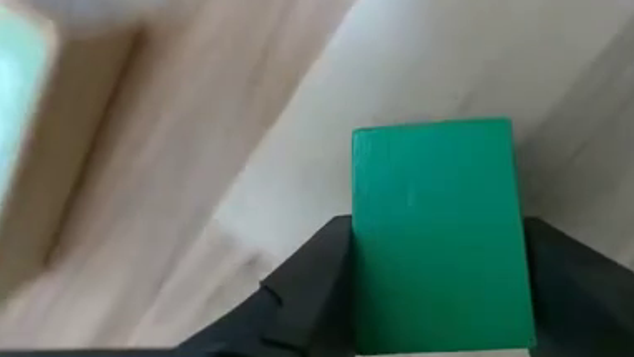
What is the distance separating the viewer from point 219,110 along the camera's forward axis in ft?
0.398

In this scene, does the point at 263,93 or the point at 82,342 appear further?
the point at 82,342

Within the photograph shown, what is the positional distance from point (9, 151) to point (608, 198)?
0.121 m

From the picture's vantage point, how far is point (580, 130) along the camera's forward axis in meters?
0.105

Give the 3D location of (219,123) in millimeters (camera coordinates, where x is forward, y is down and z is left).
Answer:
(122, -12, 21)

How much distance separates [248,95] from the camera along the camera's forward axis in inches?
4.66

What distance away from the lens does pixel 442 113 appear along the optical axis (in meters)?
0.110

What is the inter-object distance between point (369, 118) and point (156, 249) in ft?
0.209

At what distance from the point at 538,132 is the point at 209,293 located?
0.291 feet

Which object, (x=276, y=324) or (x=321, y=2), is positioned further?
(x=321, y=2)

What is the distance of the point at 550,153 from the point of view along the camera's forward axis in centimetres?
10.8

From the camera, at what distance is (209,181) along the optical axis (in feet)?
0.422

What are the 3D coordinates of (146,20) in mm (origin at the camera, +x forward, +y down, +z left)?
(117, -34, 36)

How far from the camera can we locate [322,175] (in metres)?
0.122

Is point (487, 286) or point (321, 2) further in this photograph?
point (321, 2)

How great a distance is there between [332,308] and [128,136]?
7.6 cm

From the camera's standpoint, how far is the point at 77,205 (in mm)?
139

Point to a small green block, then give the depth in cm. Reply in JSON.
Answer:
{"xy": [440, 233], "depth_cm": 9.0}
